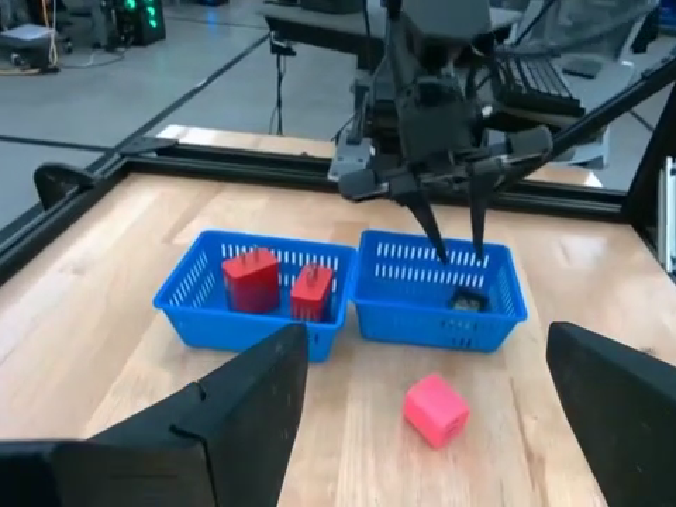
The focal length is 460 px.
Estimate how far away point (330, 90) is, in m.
3.379
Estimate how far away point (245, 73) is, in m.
3.780
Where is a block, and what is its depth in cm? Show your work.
Position in the image: (434, 409)
Edges: (412, 387), (458, 433)
Span in pixels = sqrt((458 - 412)^2 + (433 - 387)^2) = 65 px
Real span: about 4.7 cm
Distance = focal length * real span / span in pixels = 460 * 4.7 / 65 = 33.3 cm
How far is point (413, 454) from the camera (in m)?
0.337
